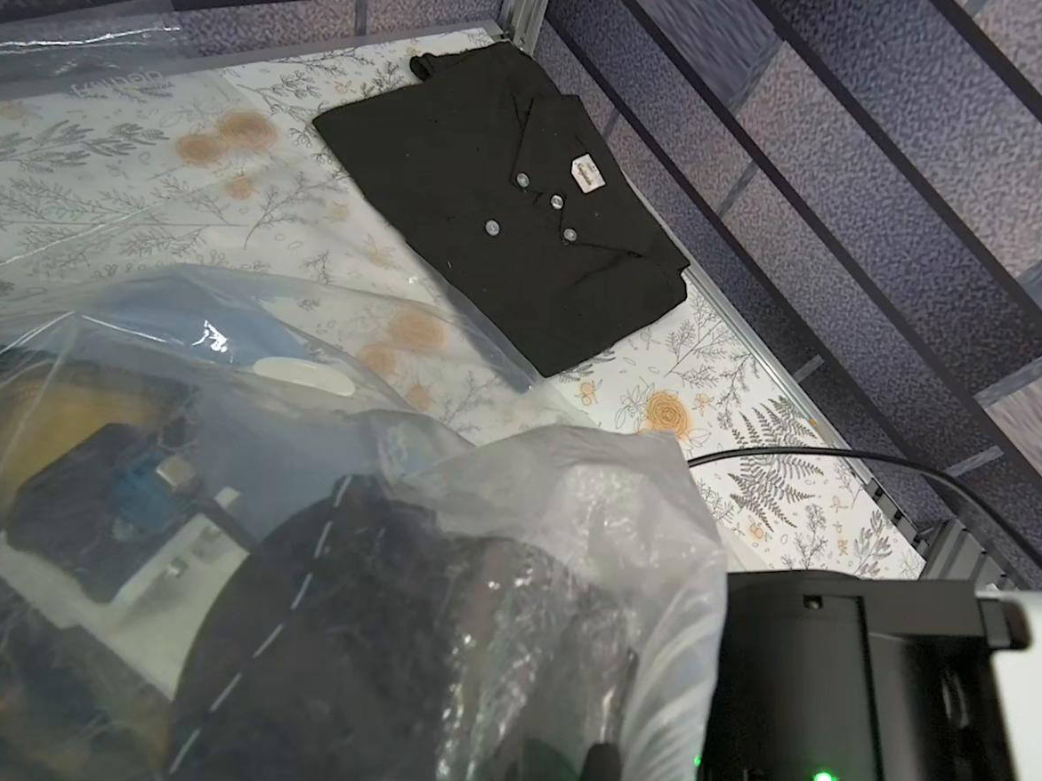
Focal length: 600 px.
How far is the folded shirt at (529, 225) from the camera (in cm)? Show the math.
Real size ≈ 31.3 cm
Endpoints: (409, 64), (616, 342)
Size in the image = √((616 − 409)² + (342 − 64)²) = 347 px
Distance from the camera = focal length × real size ÷ size in the image = 600 × 31.3 ÷ 347 = 54.1 cm
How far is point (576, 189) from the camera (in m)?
0.567
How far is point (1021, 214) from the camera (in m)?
0.474
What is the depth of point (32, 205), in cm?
37.7
